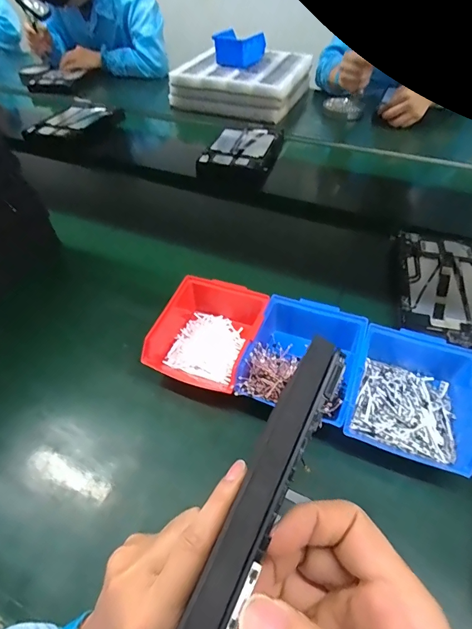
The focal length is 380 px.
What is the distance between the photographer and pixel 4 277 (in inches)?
22.35

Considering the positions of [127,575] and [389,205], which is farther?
[389,205]

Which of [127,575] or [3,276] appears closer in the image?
[127,575]

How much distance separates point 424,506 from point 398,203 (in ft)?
3.329

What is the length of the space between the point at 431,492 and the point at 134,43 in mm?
1454

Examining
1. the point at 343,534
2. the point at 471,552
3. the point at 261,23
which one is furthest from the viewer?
the point at 261,23

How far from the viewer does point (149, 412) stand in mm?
450

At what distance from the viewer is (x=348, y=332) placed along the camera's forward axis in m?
0.463

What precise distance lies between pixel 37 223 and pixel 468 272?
2.135 ft

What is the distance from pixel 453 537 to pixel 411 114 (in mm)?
942

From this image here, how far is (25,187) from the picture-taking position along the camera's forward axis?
0.509 meters

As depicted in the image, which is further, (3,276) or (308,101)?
(308,101)

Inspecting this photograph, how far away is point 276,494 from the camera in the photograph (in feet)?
0.478

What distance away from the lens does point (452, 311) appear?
20.56 inches

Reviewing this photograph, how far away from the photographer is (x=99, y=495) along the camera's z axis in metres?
0.388

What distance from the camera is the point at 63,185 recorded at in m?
1.055

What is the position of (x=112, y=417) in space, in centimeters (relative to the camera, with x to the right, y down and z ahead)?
(-14.3, 11.9, 43.5)

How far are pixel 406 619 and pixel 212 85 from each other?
1.139 meters

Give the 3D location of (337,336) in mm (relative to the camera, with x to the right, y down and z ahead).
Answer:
(127, 27, 471)

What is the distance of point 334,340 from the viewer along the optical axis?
47.7cm

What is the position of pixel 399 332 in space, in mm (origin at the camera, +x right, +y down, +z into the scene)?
(189, 21, 435)

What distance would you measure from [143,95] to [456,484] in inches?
56.15

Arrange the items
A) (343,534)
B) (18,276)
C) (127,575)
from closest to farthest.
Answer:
(343,534)
(127,575)
(18,276)
